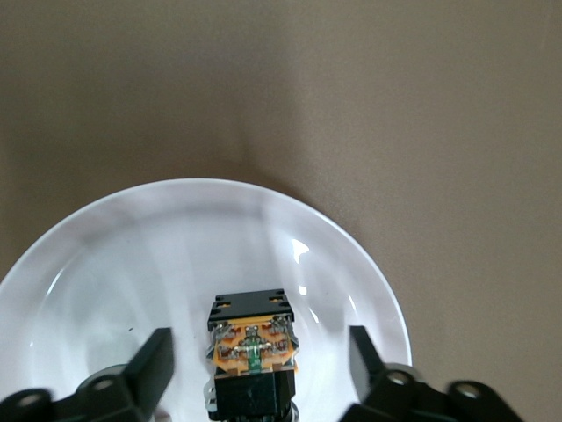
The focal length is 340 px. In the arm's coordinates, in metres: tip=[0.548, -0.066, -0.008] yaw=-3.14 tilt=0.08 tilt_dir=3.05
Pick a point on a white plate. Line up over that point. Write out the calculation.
White plate: pixel (139, 261)
Going straight down, the gripper lands at: (260, 336)
Offset right in the image ≈ -0.052 m
Offset up in the image ≈ 0.040 m
Image right, in the arm's axes = (cos(yaw), sin(yaw)) = (cos(-3.14), sin(-3.14)) = (-1.000, -0.002)
Image up, in the arm's axes = (-sin(yaw), cos(yaw)) = (0.002, -1.000)
Move = offset right × image right + offset up × image up = -0.052 × (-1.000, -0.002) + 0.040 × (0.002, -1.000) = (0.052, -0.040) m
Target = tip + move = (0.548, -0.066) + (0.052, -0.040) = (0.600, -0.106) m
Length of the move = √(0.052² + (-0.040)²) = 0.066 m
Already lined up (within 0.02 m)? 0.066 ≥ 0.02, so no
